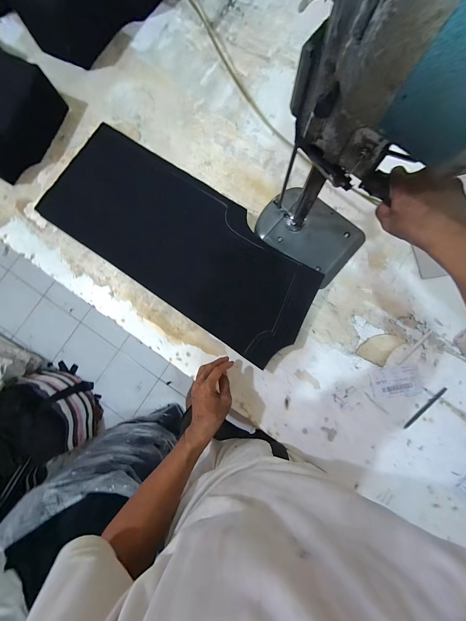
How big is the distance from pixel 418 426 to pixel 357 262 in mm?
412

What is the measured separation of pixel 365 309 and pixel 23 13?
47.13 inches

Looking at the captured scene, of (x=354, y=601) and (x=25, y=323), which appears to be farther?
(x=25, y=323)

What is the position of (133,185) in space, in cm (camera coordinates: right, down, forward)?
(-25.0, -31.6, 60.1)

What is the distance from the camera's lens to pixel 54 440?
1.22 m

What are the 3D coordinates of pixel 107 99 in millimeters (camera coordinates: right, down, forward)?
(-365, -617, 698)

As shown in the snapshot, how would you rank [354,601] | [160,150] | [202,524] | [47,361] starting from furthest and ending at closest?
1. [47,361]
2. [160,150]
3. [202,524]
4. [354,601]

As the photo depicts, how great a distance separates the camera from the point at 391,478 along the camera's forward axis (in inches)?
21.40

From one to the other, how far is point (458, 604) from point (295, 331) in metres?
0.41

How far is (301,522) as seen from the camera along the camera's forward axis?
300 millimetres

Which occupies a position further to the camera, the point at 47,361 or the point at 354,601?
the point at 47,361

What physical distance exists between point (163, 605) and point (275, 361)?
43.4 cm

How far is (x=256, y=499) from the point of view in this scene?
1.133 ft

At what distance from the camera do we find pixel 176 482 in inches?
15.94

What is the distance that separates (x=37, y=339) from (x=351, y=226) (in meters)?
1.70

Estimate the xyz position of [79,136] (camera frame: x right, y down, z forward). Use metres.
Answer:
(-0.435, -0.493, 0.677)

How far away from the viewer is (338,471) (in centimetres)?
54.7

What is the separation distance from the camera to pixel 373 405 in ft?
1.86

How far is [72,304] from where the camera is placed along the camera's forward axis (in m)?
1.49

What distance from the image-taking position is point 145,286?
624 millimetres

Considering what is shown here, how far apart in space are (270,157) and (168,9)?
0.57 meters

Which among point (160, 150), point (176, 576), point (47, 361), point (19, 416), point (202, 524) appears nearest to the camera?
point (176, 576)

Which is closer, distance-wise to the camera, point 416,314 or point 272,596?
point 272,596
